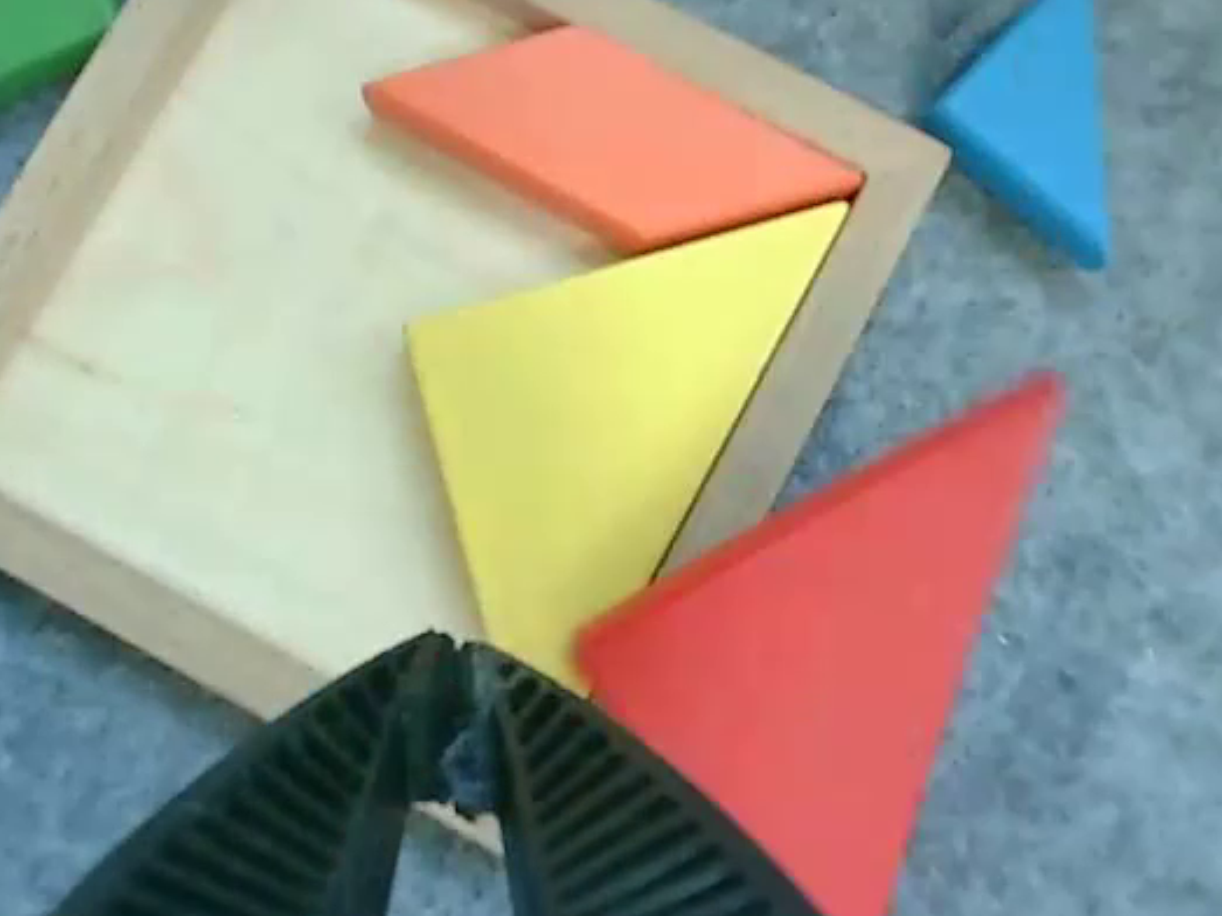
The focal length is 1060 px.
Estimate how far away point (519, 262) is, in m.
0.183
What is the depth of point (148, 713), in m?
0.170
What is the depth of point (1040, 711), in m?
0.171
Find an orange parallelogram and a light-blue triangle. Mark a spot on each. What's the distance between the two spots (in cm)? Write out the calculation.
Orange parallelogram: at (601, 127), depth ~ 18.2 cm
Light-blue triangle: at (1033, 101), depth ~ 18.0 cm
Difference in the image plane ~ 7.3 cm
Depth difference = 18.2 - 18.0 = 0.2 cm
Total distance = sqrt(difference in the image plane**2 + depth difference**2) = sqrt(7.3**2 + 0.2**2) = 7.3 cm
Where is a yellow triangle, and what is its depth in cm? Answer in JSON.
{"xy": [601, 405], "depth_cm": 17.5}
